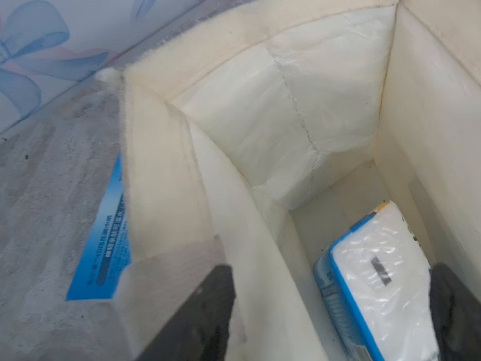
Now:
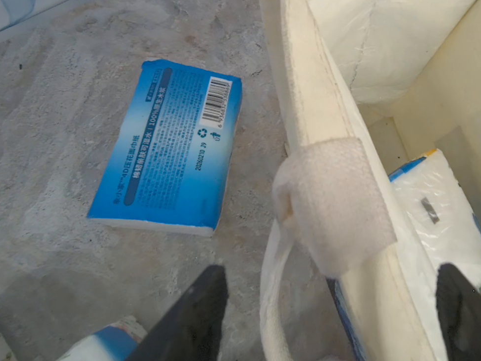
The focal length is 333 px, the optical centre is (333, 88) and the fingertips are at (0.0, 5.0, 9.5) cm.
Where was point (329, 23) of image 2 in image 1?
[228, 107]
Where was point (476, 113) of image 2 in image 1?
[417, 163]
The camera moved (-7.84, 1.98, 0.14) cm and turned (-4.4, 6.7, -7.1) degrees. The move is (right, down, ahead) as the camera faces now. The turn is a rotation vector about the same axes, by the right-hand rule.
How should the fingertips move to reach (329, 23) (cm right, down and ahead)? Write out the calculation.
Same point in image 1: (228, 107)
Lens distortion: small
Without the rotation = (228, 107) rotated by (4.4, -6.7, 7.1) degrees = (183, 66)
Disparity in x = 183 - 329 = -146 px
Pixels from centre = 183 - 333 = -150 px
Depth = (focal length * move right - pixels from centre * move ahead) / disparity = (333 * (-7.84) - (-150) * 0.14) / (-146) = (-2610.72 - (-21)) / (-146) = -2589.72 / (-146) = 17.7 cm
Right of the camera ~ -0.2 cm
Down from the camera ~ -3.2 cm
Offset = (right, down, depth) - fingertips = (-0.2, -3.2, 17.7) - (0.0, 5.0, 9.5) = (-0.2, -8.2, 8.2) cm
Would closing now pinch that exact spot? no
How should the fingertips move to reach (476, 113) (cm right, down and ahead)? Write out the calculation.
Same point in image 1: (417, 163)
Lens distortion: small
Without the rotation = (417, 163) rotated by (4.4, -6.7, 7.1) degrees = (368, 142)
Disparity in x = 368 - 476 = -108 px
Pixels from centre = 368 - 333 = 35 px
Depth = (focal length * move right - pixels from centre * move ahead) / disparity = (333 * (-7.84) - 35 * 0.14) / (-108) = (-2610.72 - 4.9) / (-108) = -2615.62 / (-108) = 24.2 cm
Right of the camera = (x - centre x) * depth / focal length = (476 - 333) * 24.2 / 333 = 10.4 cm
Down from the camera = (y - centre y) * depth / focal length = (113 - 88) * 24.2 / 333 = 1.8 cm
Offset = (right, down, depth) - fingertips = (10.4, 1.8, 24.2) - (0.0, 5.0, 9.5) = (10.4, -3.2, 14.7) cm
Would closing now pinch that exact spot? no
